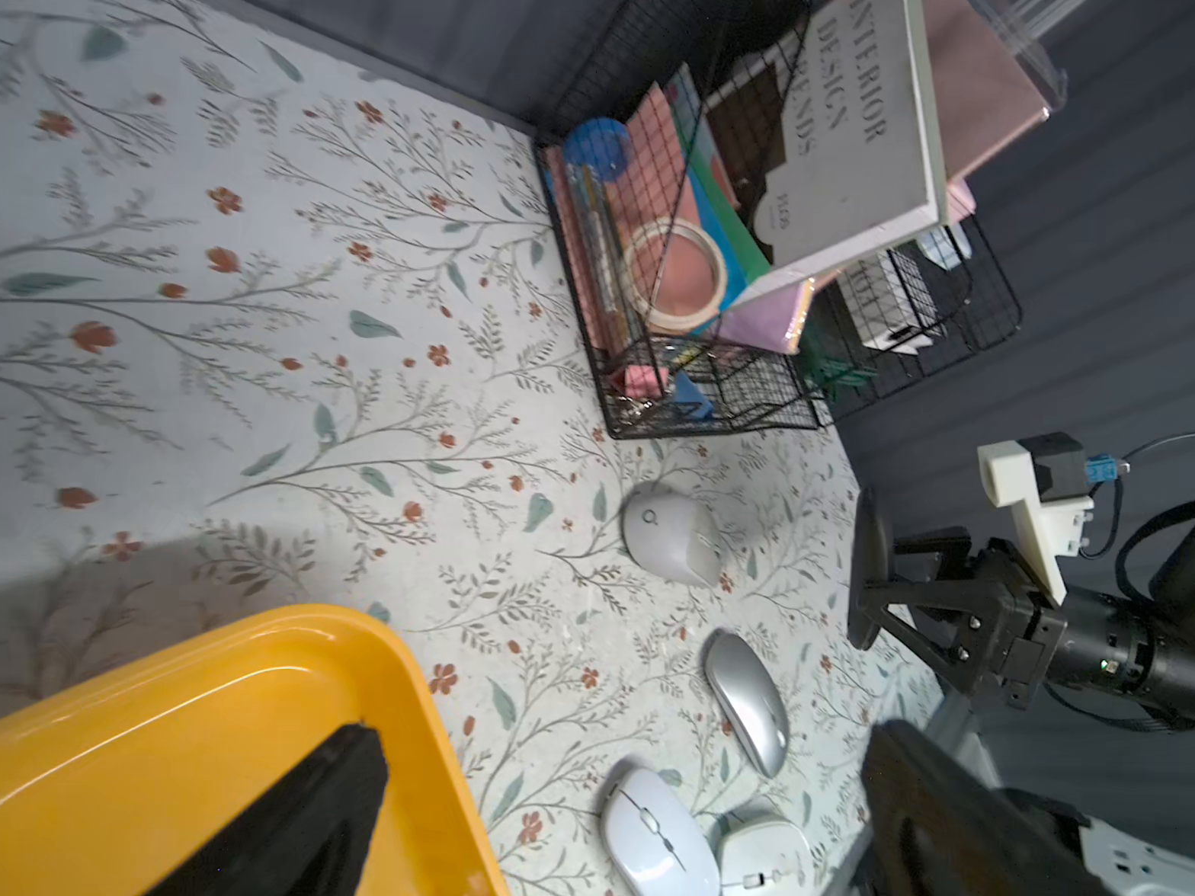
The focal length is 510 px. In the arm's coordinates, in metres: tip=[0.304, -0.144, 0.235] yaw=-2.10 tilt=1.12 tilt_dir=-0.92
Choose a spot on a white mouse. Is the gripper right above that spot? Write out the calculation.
White mouse: pixel (671, 535)
Where the gripper would land: (334, 761)
Gap right in the image ≈ 0.206 m
Gap up in the image ≈ 0.148 m
Image right, in the arm's axes = (cos(yaw), sin(yaw)) = (cos(-2.10), sin(-2.10)) = (-0.505, -0.863)
Image up, in the arm's axes = (-sin(yaw), cos(yaw)) = (0.863, -0.505)
Move = gap right × image right + gap up × image up = 0.206 × (-0.505, -0.863) + 0.148 × (0.863, -0.505) = (0.024, -0.253) m
Target = tip + move = (0.304, -0.144) + (0.024, -0.253) = (0.328, -0.397) m
Distance to move = √(0.024² + (-0.253)²) = 0.254 m
Lined up (within 0.02 m)? 0.254 ≥ 0.02, so no
